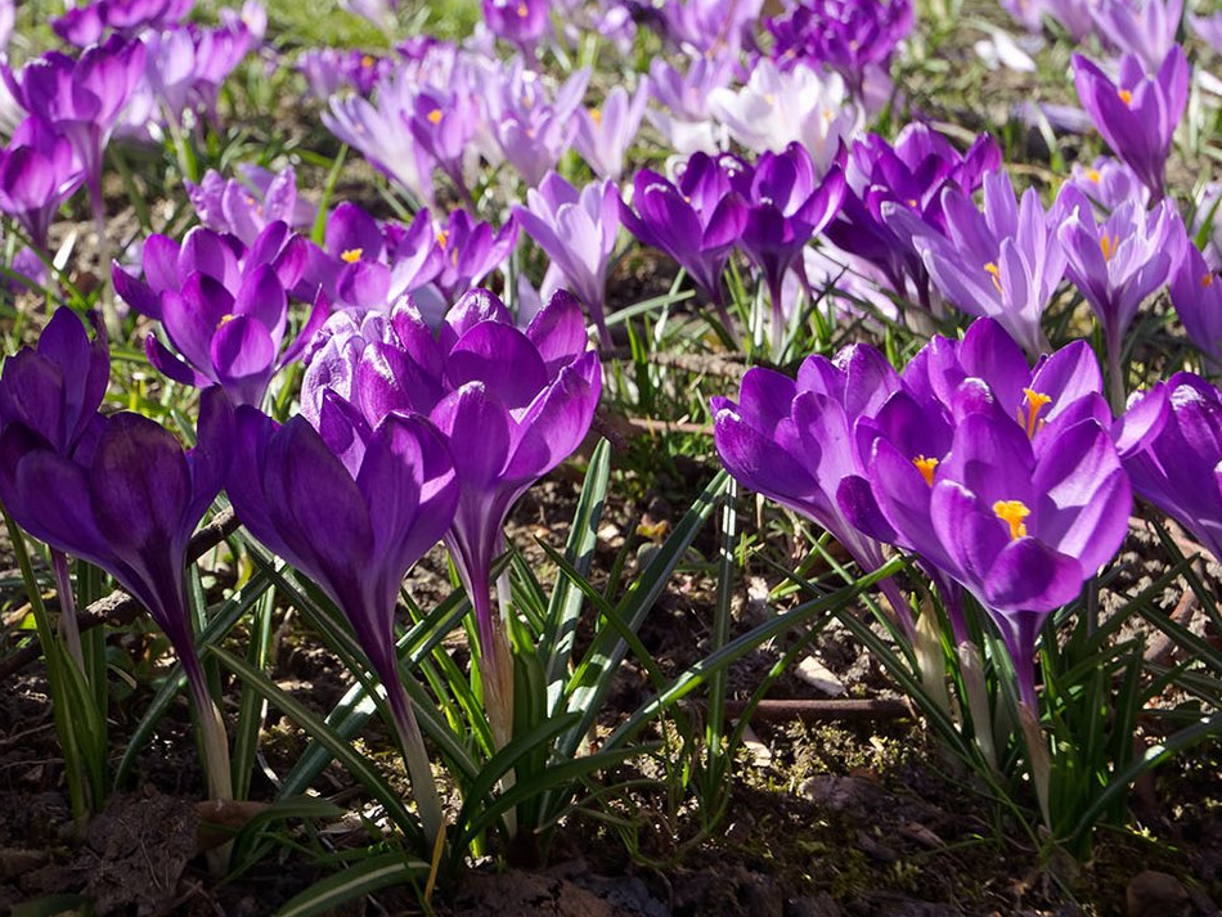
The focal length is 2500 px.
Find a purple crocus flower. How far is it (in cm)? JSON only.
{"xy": [474, 413], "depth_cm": 52.4}
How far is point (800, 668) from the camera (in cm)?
70.3
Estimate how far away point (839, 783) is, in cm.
63.0
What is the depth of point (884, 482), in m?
0.513
